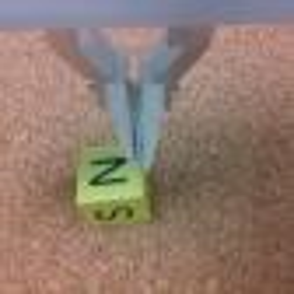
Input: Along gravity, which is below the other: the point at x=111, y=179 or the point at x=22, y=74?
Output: point at x=22, y=74
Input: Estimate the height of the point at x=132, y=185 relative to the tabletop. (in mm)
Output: 35
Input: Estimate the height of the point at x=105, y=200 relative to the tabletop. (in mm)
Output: 33
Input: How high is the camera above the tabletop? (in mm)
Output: 201
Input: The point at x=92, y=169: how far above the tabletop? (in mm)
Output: 35
